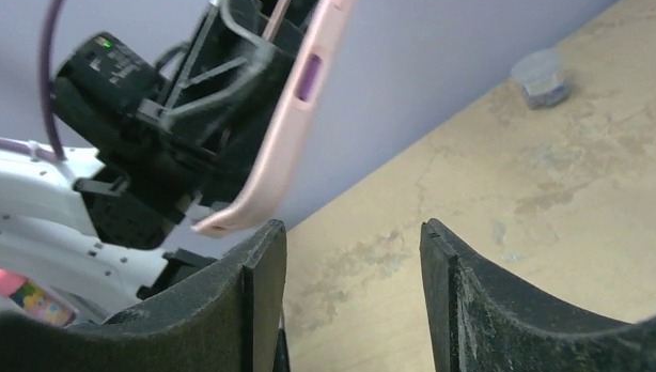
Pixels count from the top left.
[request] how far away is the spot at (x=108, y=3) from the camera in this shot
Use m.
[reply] about 0.618 meters
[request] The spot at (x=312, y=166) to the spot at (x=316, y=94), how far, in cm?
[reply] about 58.1 centimeters
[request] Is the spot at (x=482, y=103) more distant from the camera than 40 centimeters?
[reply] yes
